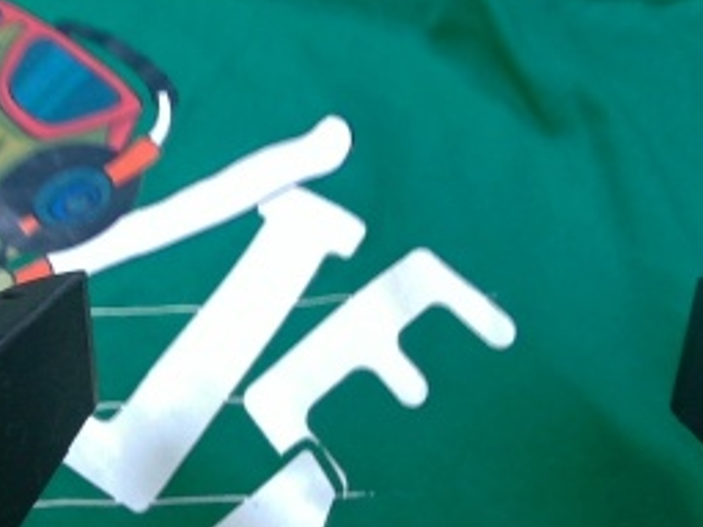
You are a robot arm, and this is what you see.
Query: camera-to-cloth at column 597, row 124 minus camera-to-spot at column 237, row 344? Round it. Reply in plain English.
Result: The depth gap between the spot at column 237, row 344 and the farther cloth at column 597, row 124 is 1 inch.
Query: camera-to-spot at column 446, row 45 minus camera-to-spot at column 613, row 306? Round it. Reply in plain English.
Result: The depth gap between the spot at column 613, row 306 and the farther spot at column 446, row 45 is 1 inch.
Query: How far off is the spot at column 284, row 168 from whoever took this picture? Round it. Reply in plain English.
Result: The camera's distance to the spot at column 284, row 168 comes out to 5 inches.
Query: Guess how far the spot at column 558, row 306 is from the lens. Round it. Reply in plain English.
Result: Along the camera's viewing axis, the spot at column 558, row 306 is 5 inches out.
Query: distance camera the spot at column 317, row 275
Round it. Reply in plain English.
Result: In camera coordinates, the spot at column 317, row 275 has a depth of 5 inches.
